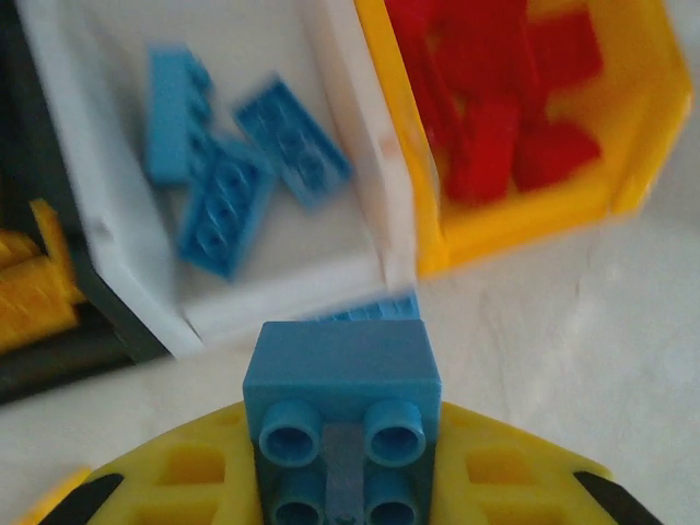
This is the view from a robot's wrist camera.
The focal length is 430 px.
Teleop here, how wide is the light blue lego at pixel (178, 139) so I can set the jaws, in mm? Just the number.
32

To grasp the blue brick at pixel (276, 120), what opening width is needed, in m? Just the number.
0.027

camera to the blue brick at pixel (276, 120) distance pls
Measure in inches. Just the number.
8.5

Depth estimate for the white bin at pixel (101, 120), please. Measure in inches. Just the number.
6.9

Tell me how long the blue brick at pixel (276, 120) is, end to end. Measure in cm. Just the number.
6.4

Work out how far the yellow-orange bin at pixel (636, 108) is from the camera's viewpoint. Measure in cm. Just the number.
19.0

